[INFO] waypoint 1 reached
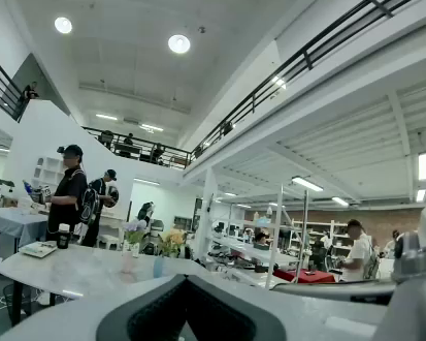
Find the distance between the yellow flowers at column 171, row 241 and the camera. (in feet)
2.4 feet
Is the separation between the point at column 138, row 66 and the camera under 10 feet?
no
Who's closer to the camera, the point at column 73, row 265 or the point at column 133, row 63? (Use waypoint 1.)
the point at column 73, row 265
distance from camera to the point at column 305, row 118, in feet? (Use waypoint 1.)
6.1 feet
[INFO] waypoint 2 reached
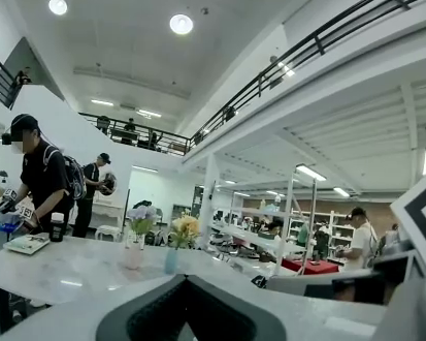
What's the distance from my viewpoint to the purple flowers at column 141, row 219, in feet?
2.0 feet
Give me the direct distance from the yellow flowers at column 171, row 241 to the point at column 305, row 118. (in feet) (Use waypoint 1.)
6.7 feet
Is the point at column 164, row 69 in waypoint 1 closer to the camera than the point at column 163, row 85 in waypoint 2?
yes
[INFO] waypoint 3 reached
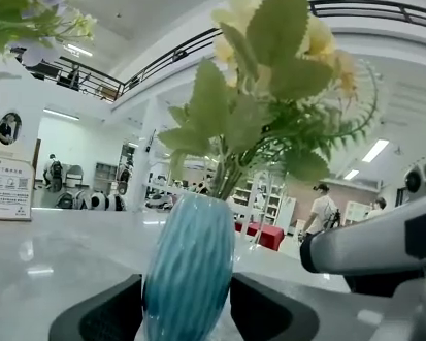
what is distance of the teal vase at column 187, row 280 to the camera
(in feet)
0.2 feet
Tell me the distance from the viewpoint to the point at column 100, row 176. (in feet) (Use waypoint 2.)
10.5 feet
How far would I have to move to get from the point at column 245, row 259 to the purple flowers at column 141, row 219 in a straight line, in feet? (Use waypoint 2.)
7.2 feet
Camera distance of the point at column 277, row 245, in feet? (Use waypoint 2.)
6.2 feet
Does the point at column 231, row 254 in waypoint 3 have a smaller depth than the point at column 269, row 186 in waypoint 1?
yes
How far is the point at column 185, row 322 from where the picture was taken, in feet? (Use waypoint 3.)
0.2 feet
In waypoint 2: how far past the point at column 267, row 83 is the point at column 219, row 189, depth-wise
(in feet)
2.2 feet
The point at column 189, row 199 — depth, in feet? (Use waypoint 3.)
0.3 feet
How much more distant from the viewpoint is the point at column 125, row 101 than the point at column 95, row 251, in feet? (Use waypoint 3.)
11.2 feet
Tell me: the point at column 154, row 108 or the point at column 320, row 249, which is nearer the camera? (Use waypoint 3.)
the point at column 320, row 249
